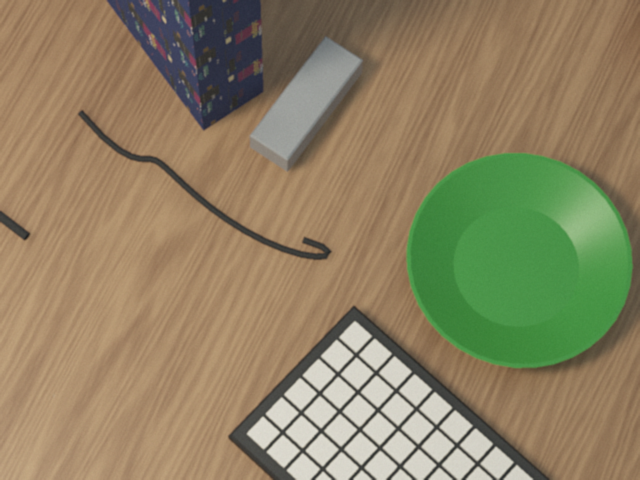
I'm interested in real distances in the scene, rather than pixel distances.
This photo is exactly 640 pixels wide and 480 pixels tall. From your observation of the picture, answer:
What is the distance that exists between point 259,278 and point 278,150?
3.70 inches

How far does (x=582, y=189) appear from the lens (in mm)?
1369

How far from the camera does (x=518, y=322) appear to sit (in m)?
1.35

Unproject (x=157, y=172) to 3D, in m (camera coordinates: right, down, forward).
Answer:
(-0.120, -0.050, 1.388)

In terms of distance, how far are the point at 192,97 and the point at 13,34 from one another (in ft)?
0.53

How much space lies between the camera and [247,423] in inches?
51.79

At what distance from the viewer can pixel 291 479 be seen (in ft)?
4.28

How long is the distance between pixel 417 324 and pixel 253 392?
0.419ft

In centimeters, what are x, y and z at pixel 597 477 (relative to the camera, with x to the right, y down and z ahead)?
(19.5, 16.7, 132.1)

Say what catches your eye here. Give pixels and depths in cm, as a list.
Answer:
- block [306, 103]: 138.0 cm

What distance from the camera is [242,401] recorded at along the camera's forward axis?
4.379 ft

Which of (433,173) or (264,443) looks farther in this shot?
(433,173)

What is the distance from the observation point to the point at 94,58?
1.42 m

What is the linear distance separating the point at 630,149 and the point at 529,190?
86mm

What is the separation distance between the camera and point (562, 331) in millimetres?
1343

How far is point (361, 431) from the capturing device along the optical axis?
1.31m
